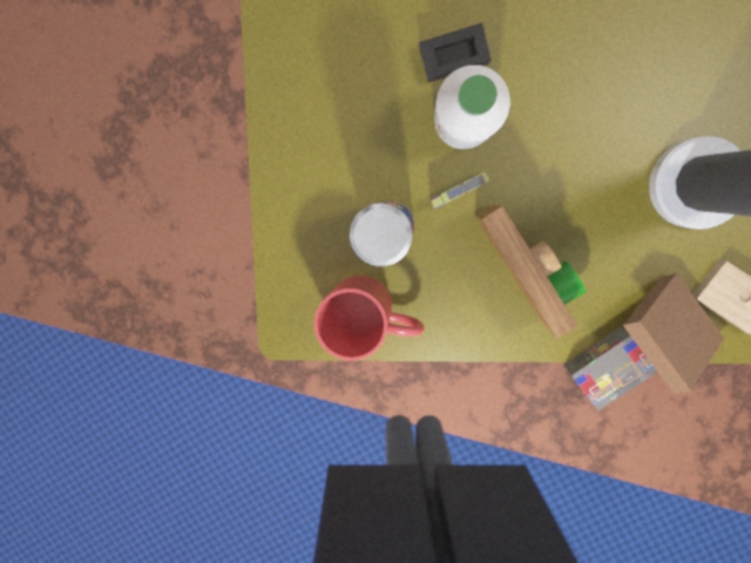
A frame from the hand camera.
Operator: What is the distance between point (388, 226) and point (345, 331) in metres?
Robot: 0.19
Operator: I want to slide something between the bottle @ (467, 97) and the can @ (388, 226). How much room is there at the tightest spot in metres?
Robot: 0.08
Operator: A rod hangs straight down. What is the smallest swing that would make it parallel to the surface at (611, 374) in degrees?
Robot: 90
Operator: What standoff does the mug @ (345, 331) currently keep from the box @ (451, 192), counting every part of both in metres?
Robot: 0.10
